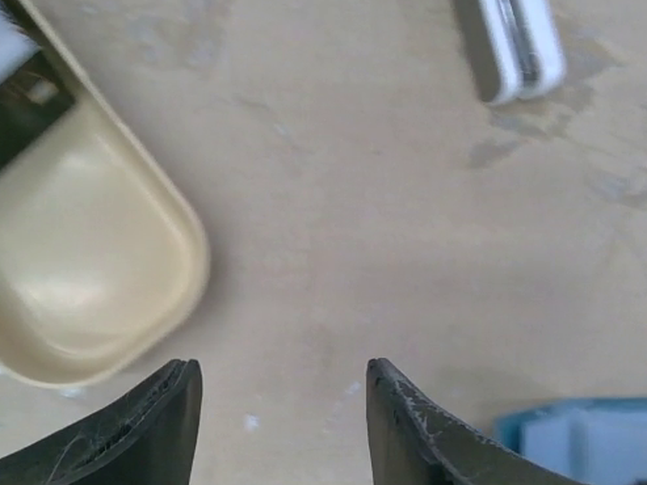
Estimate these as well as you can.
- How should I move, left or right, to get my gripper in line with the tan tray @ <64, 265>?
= left
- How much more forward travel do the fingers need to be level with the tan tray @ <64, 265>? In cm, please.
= 11
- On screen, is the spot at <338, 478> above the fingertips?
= no
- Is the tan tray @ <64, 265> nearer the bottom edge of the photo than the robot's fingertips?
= no
